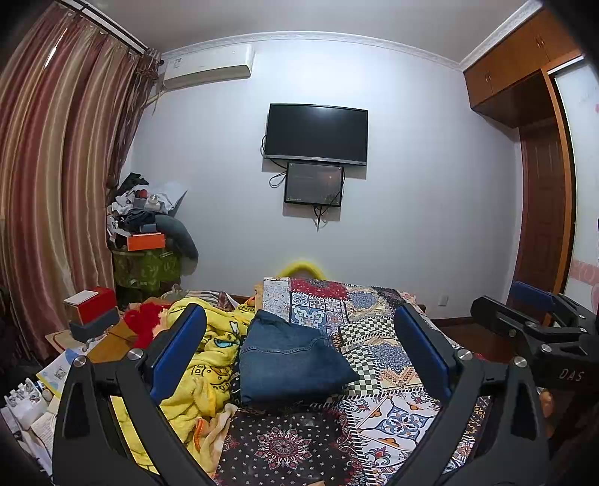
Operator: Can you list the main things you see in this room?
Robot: There are two dark screens on the wall, an air conditioner, striped curtains, a bed with a patterned cover, a yellow blanket, folded denim, piles of boxes and clothes, wooden cabinets and black-and-blue gripper arms.
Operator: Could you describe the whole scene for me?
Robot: This is a cluttered bedroom with a bed covered in patchwork-patterned fabric, with a folded piece of blue denim and a rumpled yellow blanket on top. Two dark screens hang on the pale wall beyond it, with striped curtains and piles of belongings on the left and brown wooden cabinets on the right. Black gripper arms with blue pads reach in from the bottom and right of the view.
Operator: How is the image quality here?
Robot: The room is fairly evenly lit and mostly clear, with wide-angle distortion, dark corners and some softness in the fine detail.
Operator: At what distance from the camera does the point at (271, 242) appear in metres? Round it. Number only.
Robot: 1.7
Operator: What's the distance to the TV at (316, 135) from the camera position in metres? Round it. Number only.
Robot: 1.5
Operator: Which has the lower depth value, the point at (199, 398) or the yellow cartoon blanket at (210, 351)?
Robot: point at (199, 398)
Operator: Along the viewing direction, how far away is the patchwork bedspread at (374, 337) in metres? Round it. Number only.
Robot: 0.6
